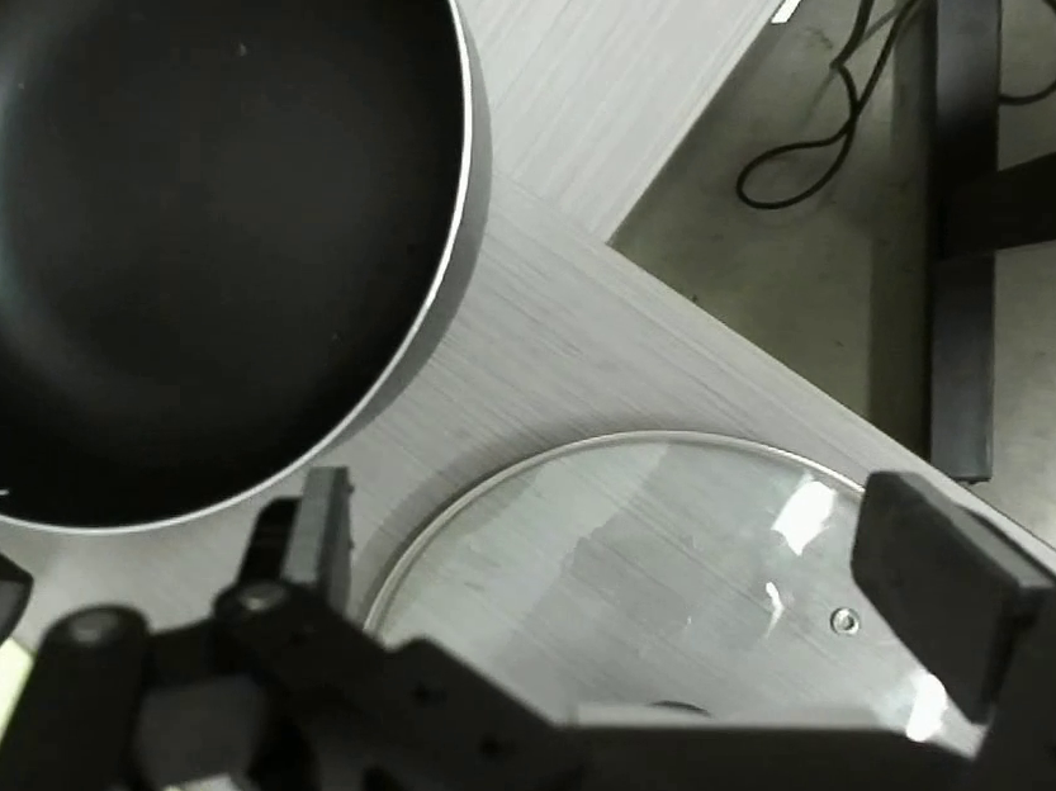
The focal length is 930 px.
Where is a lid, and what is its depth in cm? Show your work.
Location: (629, 577)
Opposite edges: (666, 705), (681, 433)
Apparent size = √((681 − 666)² + (705 − 433)²) = 272 px
Real size ≈ 10.8 cm
Depth = focal length × real size ÷ apparent size = 930 × 10.8 ÷ 272 = 36.9 cm
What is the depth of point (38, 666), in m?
0.102
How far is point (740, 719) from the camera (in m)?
0.363
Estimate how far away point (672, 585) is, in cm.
36.4
